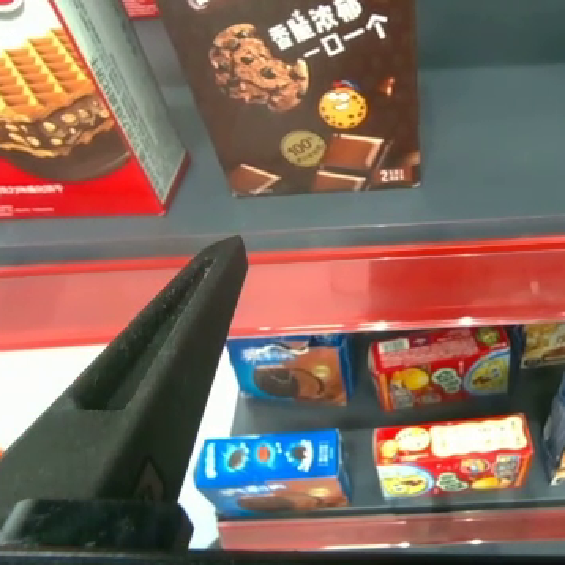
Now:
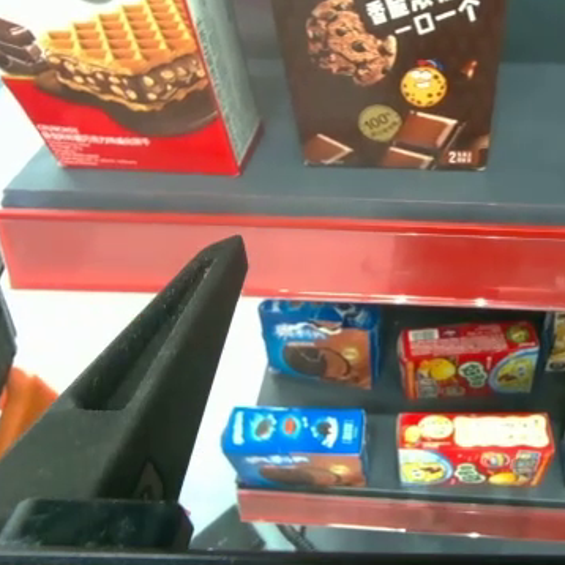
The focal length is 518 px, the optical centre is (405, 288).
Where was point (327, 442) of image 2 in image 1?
[303, 466]
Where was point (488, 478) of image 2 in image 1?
[471, 485]
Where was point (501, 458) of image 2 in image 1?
[481, 464]
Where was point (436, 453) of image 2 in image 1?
[415, 466]
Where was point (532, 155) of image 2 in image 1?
[468, 165]
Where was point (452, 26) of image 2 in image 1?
[362, 45]
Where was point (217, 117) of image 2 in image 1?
[130, 157]
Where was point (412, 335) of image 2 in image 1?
[382, 347]
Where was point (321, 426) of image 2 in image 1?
[295, 451]
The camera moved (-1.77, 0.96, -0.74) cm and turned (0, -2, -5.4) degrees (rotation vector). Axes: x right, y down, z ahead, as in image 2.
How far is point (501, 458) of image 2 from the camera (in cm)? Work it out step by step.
Same point in image 1: (481, 464)
Lens distortion: small
Corrected for the turn = (481, 464) rotated by (0, 2, 5.4) degrees = (483, 472)
Disparity in x = 483 - 501 = -18 px
Pixels from centre = 483 - 405 = 78 px
Depth = (focal length · move right - pixels from centre · move ahead) / disparity = (518 · (-1.77) - 78 · (-0.74)) / (-18) = (-916.86 - (-57.72)) / (-18) = -859.14 / (-18) = 47.7 cm
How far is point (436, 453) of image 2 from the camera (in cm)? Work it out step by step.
Same point in image 1: (415, 466)
Lens distortion: small
Corrected for the turn = (415, 466) rotated by (0, 2, 5.4) degrees = (416, 467)
Disparity in x = 416 - 436 = -20 px
Pixels from centre = 416 - 405 = 11 px
Depth = (focal length · move right - pixels from centre · move ahead) / disparity = (518 · (-1.77) - 11 · (-0.74)) / (-20) = (-916.86 - (-8.14)) / (-20) = -908.72 / (-20) = 45.4 cm
